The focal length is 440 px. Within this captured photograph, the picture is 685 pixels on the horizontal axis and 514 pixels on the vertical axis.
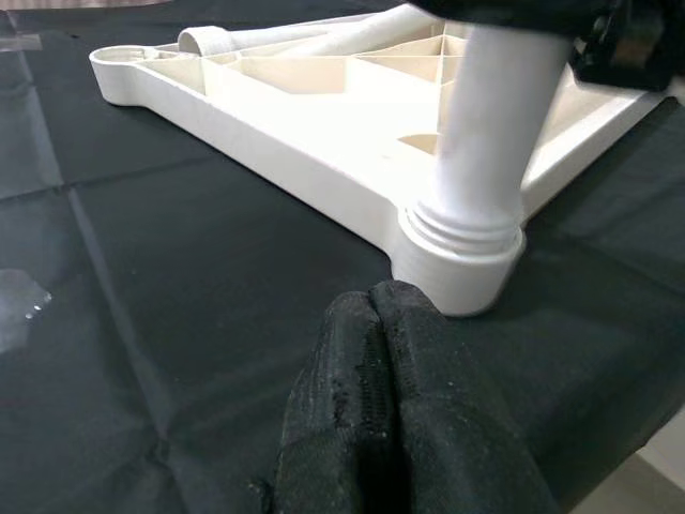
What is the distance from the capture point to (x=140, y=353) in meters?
0.184

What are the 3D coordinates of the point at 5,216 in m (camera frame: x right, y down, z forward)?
(-0.204, -0.024, 0.257)

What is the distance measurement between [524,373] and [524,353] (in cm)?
1.0

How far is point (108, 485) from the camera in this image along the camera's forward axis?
0.141m

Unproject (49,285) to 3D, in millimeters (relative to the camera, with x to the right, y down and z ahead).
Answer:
(-147, 14, 213)

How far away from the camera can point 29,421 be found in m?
0.157

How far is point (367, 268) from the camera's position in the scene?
0.763 ft

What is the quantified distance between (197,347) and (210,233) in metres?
0.084

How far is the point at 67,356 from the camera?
18.1cm

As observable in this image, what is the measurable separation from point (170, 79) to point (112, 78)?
7.1cm

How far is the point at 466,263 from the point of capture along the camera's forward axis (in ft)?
0.576

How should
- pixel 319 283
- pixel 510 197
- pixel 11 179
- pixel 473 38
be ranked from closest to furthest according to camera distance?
pixel 473 38
pixel 510 197
pixel 319 283
pixel 11 179

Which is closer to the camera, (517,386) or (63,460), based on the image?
(63,460)

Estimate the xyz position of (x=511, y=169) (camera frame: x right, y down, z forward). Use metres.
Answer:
(0.060, -0.032, 0.159)

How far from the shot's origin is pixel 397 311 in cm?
7.7

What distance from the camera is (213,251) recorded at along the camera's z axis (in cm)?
24.1

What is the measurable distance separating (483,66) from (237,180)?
201 millimetres

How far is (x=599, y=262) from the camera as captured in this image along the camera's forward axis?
251mm

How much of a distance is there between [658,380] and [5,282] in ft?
1.032

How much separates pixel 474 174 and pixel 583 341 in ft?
0.347

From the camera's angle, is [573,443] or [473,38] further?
[573,443]

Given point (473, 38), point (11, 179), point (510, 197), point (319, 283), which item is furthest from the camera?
point (11, 179)
